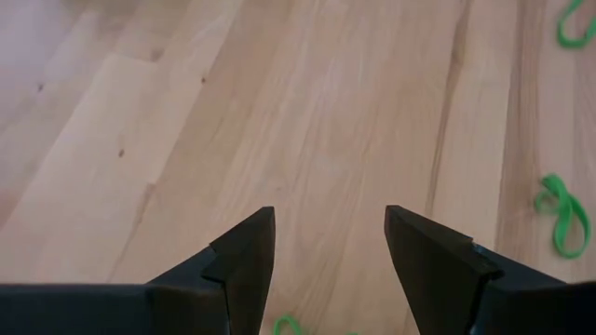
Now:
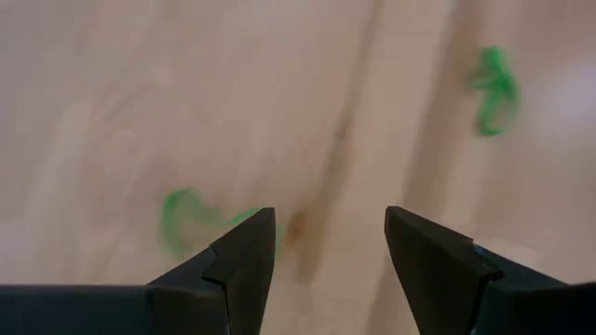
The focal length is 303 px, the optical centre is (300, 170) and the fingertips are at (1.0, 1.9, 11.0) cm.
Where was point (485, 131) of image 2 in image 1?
[563, 254]
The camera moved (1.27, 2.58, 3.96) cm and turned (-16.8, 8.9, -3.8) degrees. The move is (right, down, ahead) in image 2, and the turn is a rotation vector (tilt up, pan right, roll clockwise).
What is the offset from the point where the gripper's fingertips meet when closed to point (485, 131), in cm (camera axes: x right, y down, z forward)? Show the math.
Match in image 1: (563, 254)
Lens distortion: small
Corrected for the turn = (563, 254) rotated by (16.8, -8.9, 3.8) degrees = (479, 172)
Disparity in y = 172 - 131 = 41 px
Pixels from centre = 172 - 170 = 2 px
Depth = (focal length * move down - pixels from centre * move ahead) / disparity = (303 * 2.58 - 2 * 3.96) / 41 = (781.74 - 7.92) / 41 = 773.82 / 41 = 18.9 cm
Right of the camera: about 11.7 cm
Down from the camera: about -2.4 cm
From the fingertips = (right, down, depth) - fingertips = (11.7, -2.4, 18.9) - (1.0, 1.9, 11.0) = (10.7, -4.3, 7.9) cm
Would closing now pinch that exact spot? no
